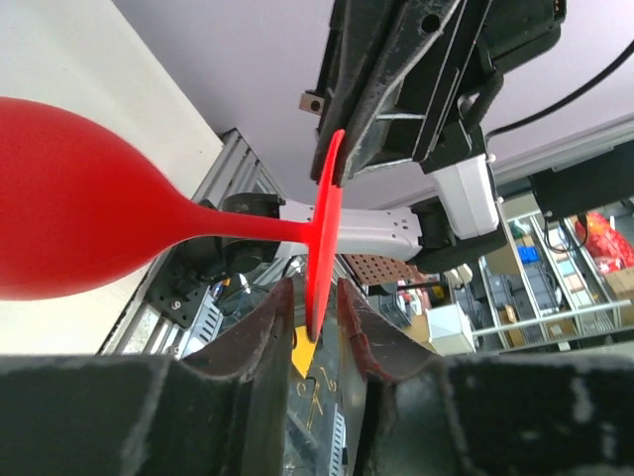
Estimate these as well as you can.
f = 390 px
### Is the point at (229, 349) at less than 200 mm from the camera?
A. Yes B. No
A. Yes

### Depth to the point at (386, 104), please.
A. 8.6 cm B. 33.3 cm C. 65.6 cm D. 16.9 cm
D. 16.9 cm

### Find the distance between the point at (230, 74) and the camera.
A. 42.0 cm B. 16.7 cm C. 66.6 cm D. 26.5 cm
C. 66.6 cm

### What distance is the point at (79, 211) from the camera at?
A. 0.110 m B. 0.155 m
A. 0.110 m

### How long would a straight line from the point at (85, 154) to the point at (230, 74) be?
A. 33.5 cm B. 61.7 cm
B. 61.7 cm

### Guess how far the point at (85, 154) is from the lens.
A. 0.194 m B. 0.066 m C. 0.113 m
C. 0.113 m

